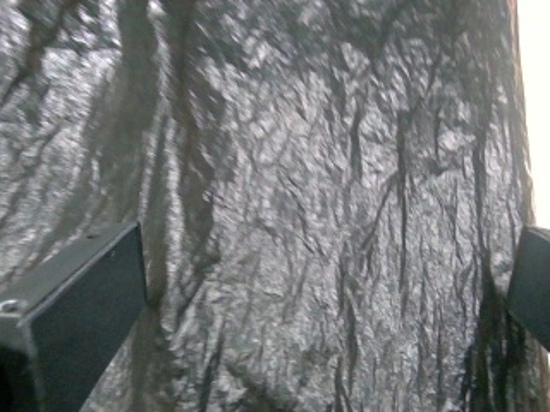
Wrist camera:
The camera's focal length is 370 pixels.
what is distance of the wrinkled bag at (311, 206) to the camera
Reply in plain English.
The z-distance from the camera to the wrinkled bag at (311, 206) is 13.1 cm.

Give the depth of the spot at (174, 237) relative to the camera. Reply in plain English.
The spot at (174, 237) appears at a camera distance of 12.6 cm.

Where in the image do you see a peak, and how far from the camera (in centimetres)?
I don't see any peak in this image.

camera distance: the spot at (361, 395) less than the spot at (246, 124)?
yes

